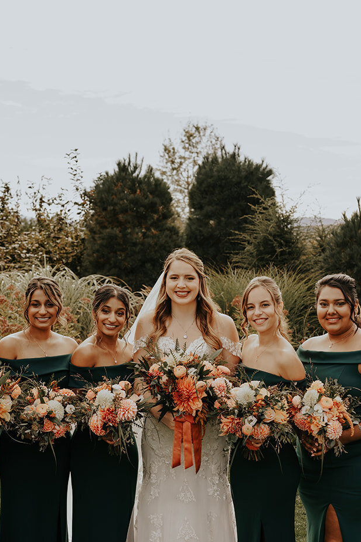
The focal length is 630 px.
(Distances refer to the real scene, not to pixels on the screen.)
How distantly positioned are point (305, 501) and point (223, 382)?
3.52ft

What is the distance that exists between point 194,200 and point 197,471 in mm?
11320

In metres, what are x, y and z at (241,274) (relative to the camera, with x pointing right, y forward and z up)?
(1.10, 11.44, -0.08)

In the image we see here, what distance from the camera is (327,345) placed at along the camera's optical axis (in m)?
4.23

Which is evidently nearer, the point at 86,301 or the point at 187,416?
the point at 187,416

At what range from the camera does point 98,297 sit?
170 inches

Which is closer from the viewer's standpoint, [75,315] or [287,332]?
[287,332]

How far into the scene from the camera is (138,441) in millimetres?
4512

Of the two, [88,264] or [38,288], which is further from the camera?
[88,264]

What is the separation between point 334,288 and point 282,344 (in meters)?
0.52

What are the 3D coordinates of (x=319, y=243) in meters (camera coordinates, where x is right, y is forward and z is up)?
(2.87, 13.28, 0.56)

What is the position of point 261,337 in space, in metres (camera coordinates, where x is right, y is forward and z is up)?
(0.56, 4.35, -0.46)

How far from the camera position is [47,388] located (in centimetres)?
411

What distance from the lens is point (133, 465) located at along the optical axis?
445 cm

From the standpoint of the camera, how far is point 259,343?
4366 mm

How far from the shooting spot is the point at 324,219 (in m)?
15.1

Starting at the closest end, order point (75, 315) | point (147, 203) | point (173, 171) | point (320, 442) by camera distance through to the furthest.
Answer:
point (320, 442)
point (75, 315)
point (147, 203)
point (173, 171)

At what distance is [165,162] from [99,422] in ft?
88.6

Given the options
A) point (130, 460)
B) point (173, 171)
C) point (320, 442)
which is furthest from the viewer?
point (173, 171)

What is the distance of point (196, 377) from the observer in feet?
13.0

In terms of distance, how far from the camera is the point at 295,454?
4.20 m

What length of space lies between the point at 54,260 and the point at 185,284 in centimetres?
976

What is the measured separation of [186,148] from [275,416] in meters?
27.2
